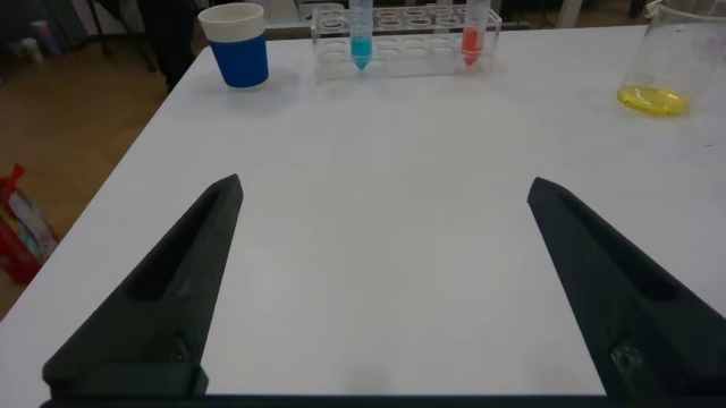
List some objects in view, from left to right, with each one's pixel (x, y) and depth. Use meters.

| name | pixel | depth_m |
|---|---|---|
| blue and white cup | [235, 32] | 0.425 |
| plastic test tube | [361, 19] | 0.450 |
| clear plastic tube rack | [407, 41] | 0.543 |
| plastic test tube | [472, 51] | 0.477 |
| glass beaker | [683, 44] | 0.358 |

